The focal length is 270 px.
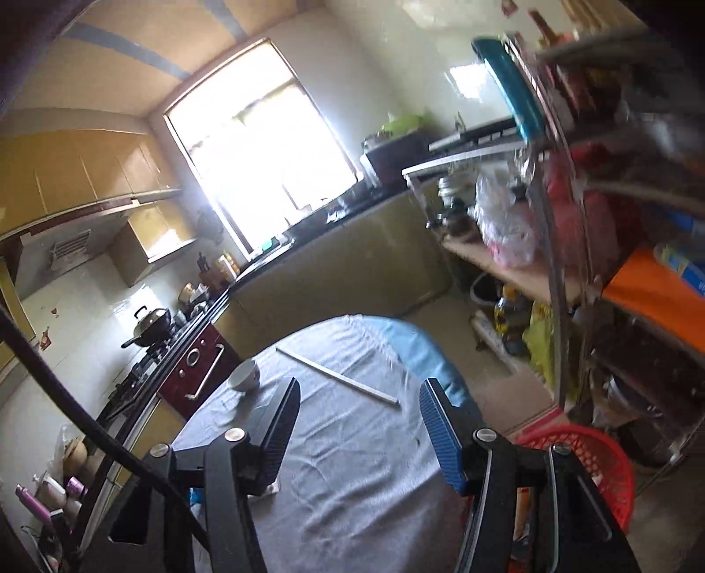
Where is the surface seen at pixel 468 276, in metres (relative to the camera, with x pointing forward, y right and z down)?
(1.108, 0.491, -0.152)

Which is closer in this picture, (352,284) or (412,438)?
(412,438)

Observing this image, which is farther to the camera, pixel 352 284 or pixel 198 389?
pixel 352 284

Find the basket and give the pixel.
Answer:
(585, 459)

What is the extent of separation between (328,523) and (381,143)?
1835 mm

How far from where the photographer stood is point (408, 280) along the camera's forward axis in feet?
5.517

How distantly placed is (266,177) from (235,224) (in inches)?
18.85

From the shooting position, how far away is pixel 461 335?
1.374 m

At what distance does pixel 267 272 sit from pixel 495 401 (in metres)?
1.481

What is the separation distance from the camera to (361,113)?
1.708m

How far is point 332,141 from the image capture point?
185.7 cm

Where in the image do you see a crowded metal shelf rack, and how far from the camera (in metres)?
(550,265), 0.367 metres

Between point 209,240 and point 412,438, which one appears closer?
point 412,438

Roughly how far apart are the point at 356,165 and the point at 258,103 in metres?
1.022

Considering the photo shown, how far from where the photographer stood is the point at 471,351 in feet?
4.073

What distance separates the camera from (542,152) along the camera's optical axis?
0.266 meters

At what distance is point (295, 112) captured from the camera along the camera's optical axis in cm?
171.2

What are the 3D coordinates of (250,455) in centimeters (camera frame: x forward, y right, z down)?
(7.2, -3.3, 4.5)

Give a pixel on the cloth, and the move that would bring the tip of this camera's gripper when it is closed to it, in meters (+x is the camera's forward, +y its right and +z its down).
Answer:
(353,463), offset (0.241, -0.005, 0.198)

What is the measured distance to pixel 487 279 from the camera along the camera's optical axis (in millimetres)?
994
